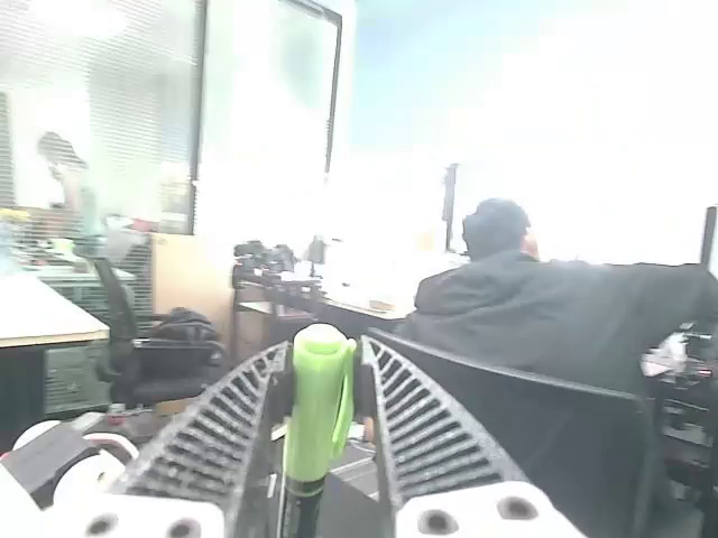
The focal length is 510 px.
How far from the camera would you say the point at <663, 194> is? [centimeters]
about 207.2 centimeters
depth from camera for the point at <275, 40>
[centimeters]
about 294.1 centimeters
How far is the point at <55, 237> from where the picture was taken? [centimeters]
about 237.7 centimeters
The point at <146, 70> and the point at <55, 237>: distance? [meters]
about 0.920 meters
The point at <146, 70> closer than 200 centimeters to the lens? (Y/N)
N
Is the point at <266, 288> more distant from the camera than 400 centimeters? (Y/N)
N
